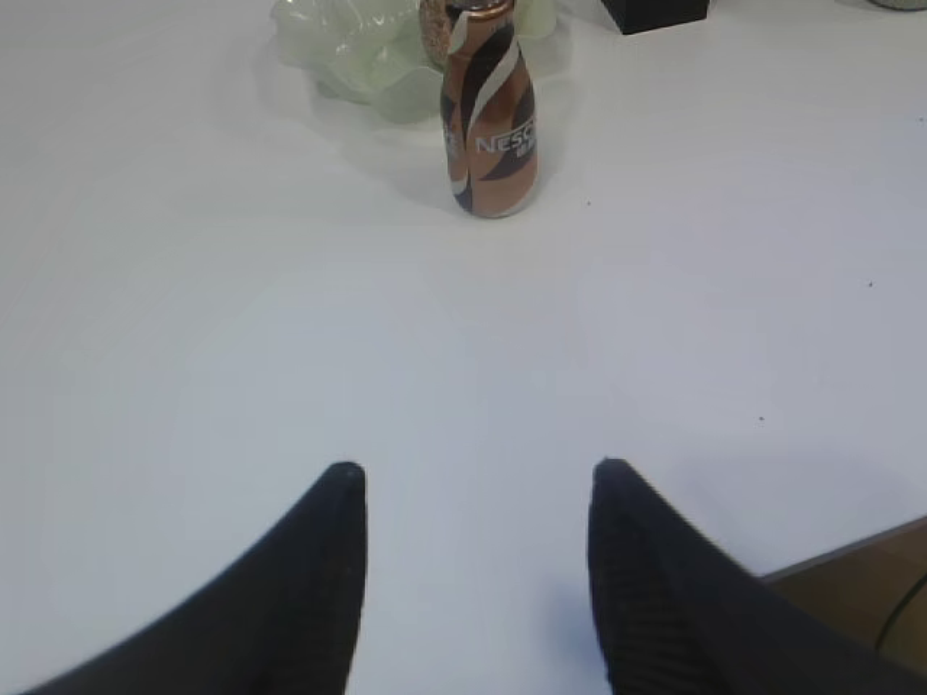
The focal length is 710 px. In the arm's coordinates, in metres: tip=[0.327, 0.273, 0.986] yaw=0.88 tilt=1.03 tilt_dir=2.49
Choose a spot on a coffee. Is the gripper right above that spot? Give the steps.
Coffee: pixel (491, 122)
Spot straight below the gripper: below the picture
Error right in the picture ≈ 0.001 m
Error up in the picture ≈ 0.295 m
Picture right, in the arm's axes = (cos(yaw), sin(yaw)) = (cos(0.88), sin(0.88)) = (0.637, 0.771)
Picture up, in the arm's axes = (-sin(yaw), cos(yaw)) = (-0.771, 0.637)
Move = error right × picture right + error up × picture up = 0.001 × (0.637, 0.771) + 0.295 × (-0.771, 0.637) = (-0.227, 0.189) m
Goal = tip + move = (0.327, 0.273) + (-0.227, 0.189) = (0.100, 0.462) m
Length of the move = √((-0.227)² + 0.189²) = 0.295 m
Lined up (within 0.02 m)? 0.295 ≥ 0.02, so no
